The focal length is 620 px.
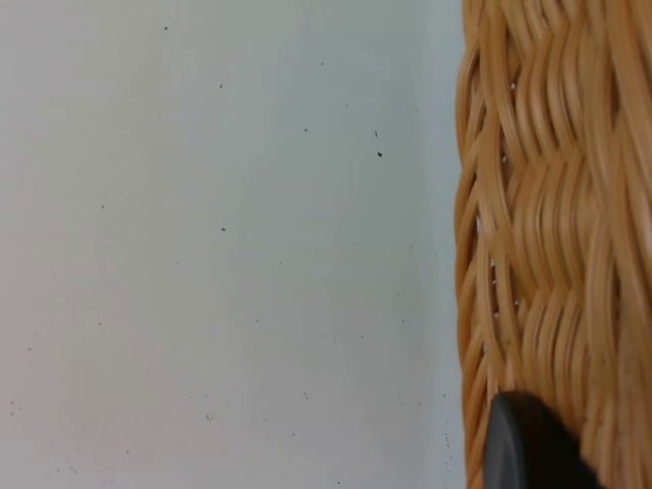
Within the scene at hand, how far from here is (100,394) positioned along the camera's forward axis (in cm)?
25.3

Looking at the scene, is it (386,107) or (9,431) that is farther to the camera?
(386,107)

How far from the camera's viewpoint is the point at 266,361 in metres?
0.282

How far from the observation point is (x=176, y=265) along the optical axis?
27.1 cm

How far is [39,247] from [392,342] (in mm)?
162

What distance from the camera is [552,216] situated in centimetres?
11.3

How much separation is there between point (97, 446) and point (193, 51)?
0.570 ft

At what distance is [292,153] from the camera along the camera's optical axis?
0.292m

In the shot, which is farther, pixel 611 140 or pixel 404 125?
pixel 404 125

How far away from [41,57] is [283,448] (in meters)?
0.193

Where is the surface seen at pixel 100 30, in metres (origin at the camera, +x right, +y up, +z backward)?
(-0.096, 0.095, -0.264)

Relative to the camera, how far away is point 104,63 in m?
0.264

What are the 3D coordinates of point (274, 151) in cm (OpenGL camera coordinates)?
(-2.6, 4.9, -29.0)

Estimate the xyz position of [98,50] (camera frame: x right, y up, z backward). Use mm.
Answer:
(-97, 86, -263)

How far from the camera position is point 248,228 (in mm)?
284

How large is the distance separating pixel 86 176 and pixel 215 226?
0.186 feet

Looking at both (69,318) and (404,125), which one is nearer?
(69,318)

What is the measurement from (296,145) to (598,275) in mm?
209

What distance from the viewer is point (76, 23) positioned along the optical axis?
10.23 inches

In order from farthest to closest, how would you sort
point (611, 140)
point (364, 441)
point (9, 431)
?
1. point (364, 441)
2. point (9, 431)
3. point (611, 140)

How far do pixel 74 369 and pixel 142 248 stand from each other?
5.5cm

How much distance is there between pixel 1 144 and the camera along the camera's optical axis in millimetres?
243

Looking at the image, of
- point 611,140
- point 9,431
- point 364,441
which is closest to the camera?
point 611,140
